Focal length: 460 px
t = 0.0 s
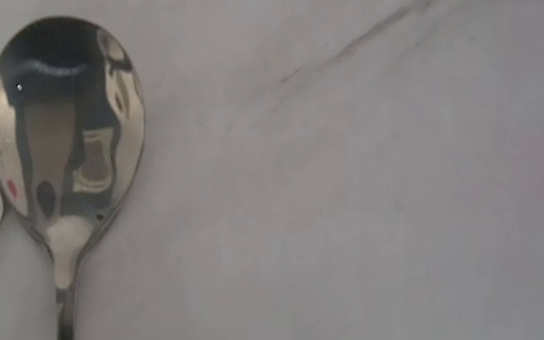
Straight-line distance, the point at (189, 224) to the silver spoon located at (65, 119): 0.039 m.
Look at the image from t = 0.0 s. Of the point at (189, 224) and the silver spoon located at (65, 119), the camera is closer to the silver spoon located at (65, 119).
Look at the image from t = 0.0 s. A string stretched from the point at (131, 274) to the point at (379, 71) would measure 0.076 m.
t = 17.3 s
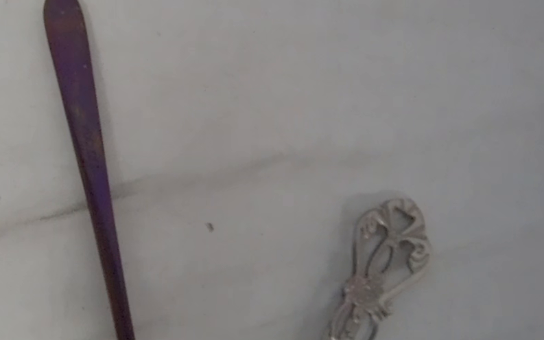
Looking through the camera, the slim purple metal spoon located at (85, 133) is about 0.118 m away.
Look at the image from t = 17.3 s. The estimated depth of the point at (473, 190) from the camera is 0.151 m.
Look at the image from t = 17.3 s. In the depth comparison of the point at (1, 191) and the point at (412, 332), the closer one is the point at (1, 191).
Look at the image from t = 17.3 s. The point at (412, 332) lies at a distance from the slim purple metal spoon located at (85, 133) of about 0.100 m.
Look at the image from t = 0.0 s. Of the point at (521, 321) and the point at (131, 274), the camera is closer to the point at (131, 274).
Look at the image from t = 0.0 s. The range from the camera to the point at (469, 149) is 0.138 m.
